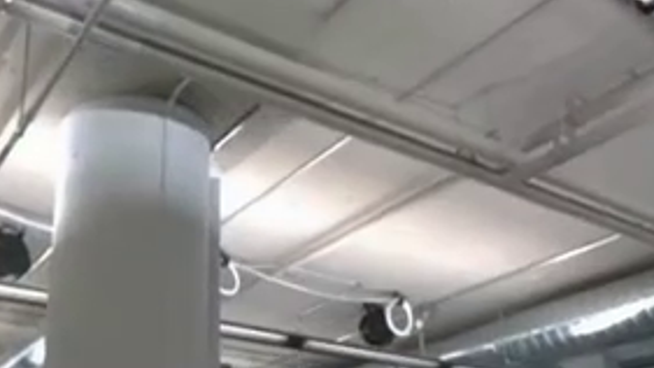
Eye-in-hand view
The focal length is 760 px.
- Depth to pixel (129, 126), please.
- 3.34m
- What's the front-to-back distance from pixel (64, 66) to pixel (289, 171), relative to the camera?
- 1.18m
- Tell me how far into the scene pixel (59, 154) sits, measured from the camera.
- 3.49m
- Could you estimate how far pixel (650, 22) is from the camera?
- 3.23m
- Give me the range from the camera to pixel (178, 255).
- 3.22m
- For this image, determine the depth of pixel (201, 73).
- 2.90m
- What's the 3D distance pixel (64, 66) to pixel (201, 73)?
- 0.52m
